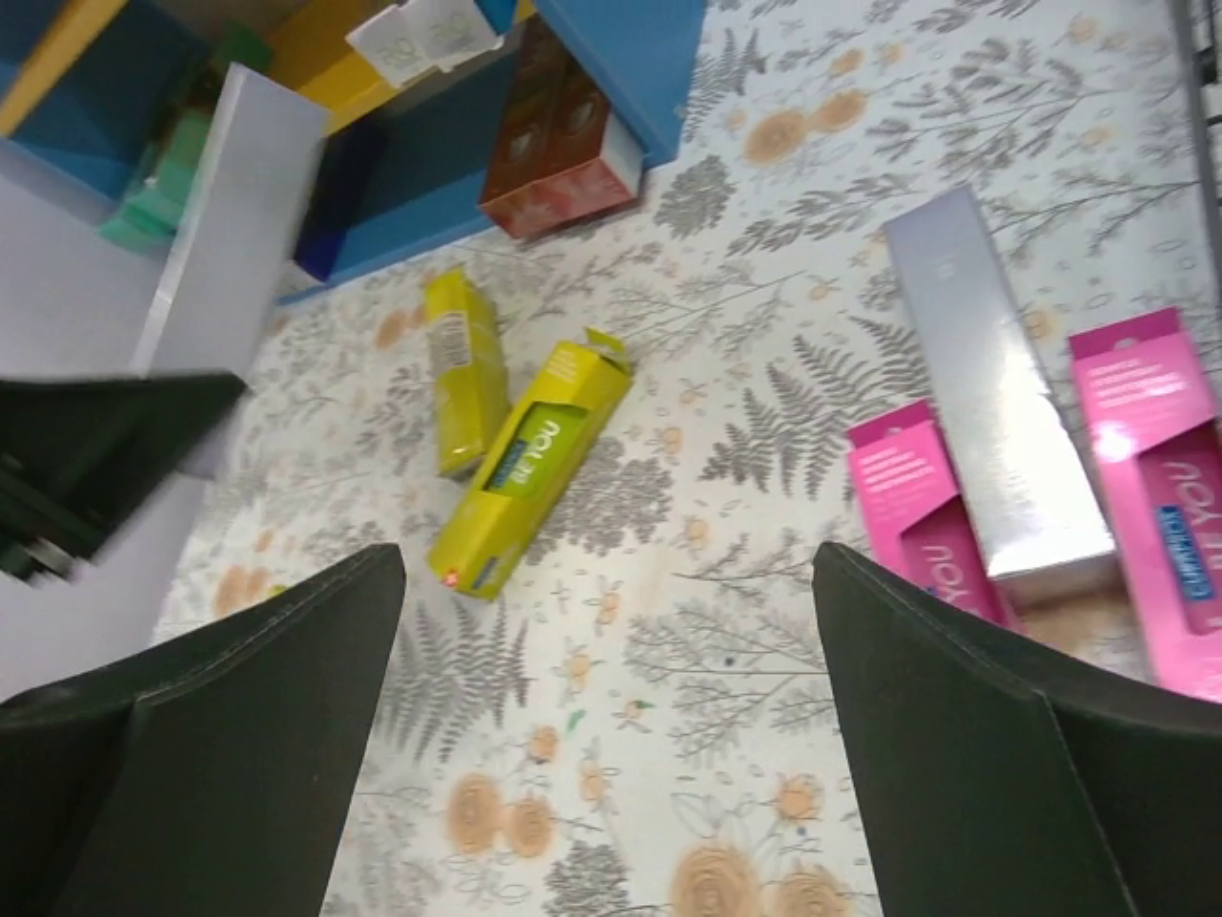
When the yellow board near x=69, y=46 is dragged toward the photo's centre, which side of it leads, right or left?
Right

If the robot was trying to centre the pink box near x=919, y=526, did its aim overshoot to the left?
Yes

